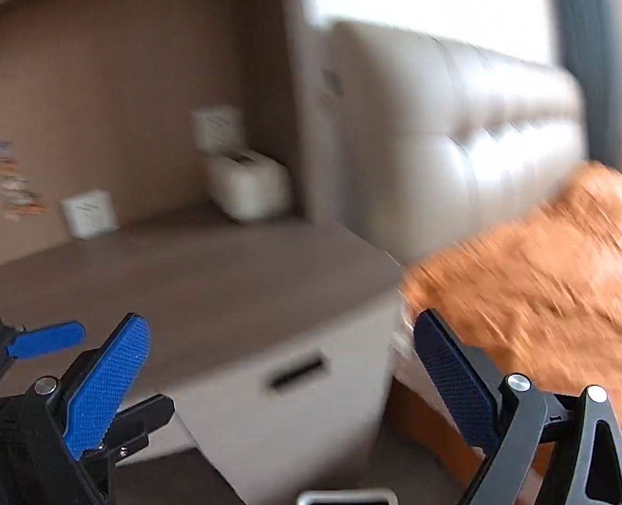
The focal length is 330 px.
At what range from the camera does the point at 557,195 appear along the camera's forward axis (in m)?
1.115

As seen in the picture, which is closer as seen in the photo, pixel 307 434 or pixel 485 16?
pixel 307 434

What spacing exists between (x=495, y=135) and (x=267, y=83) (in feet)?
2.266

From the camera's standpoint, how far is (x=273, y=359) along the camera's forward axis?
0.360m

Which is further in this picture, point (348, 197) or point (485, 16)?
point (485, 16)

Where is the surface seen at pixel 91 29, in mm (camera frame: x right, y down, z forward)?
(-390, -399, 388)

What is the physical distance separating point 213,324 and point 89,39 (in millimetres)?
547

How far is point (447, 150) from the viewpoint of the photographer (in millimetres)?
697

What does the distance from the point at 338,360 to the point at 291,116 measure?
368 mm

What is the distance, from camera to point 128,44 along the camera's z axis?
44.0 centimetres

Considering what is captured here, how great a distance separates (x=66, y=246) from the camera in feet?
1.593

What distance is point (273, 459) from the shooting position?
498mm

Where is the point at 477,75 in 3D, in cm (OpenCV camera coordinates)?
(45.7, -45.2, 69.6)

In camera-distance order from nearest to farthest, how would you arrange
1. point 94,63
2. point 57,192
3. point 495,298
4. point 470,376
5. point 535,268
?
point 470,376
point 94,63
point 57,192
point 495,298
point 535,268

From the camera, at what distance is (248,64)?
551 millimetres

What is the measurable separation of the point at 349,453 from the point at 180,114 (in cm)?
81.5

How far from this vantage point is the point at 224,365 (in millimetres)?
294

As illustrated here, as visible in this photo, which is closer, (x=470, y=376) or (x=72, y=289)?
(x=470, y=376)

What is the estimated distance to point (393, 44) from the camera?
0.588 meters

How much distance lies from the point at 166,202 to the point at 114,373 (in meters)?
0.607

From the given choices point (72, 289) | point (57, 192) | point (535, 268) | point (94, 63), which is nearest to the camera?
point (72, 289)

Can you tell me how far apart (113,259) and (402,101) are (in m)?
0.621

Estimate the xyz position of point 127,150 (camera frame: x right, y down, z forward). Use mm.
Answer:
(-349, -192, 534)
